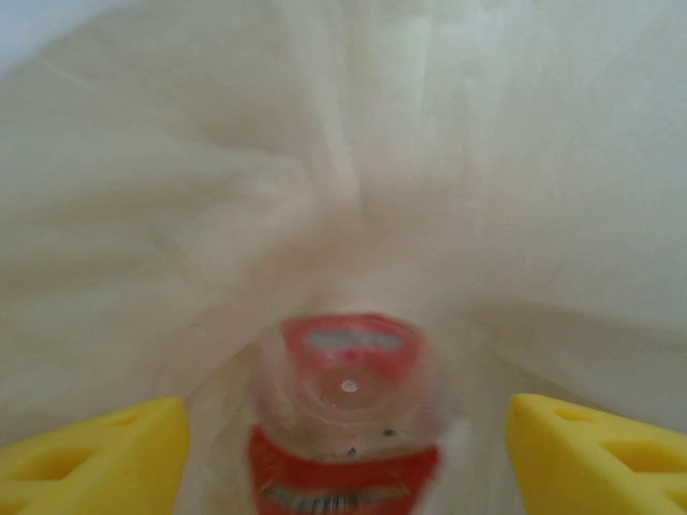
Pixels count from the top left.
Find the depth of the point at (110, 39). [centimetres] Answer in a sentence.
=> It's 29.2 centimetres away.
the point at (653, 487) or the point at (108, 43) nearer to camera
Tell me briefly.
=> Should be the point at (653, 487).
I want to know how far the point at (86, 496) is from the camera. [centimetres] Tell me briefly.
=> Estimated at 5.9 centimetres.
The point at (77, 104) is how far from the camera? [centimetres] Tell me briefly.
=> Around 28.7 centimetres.
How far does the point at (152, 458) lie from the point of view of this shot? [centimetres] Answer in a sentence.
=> That's 7.8 centimetres.
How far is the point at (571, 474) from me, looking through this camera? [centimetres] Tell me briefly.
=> About 6.8 centimetres from the camera.
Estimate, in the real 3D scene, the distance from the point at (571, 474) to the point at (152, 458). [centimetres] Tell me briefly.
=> Roughly 7.3 centimetres.
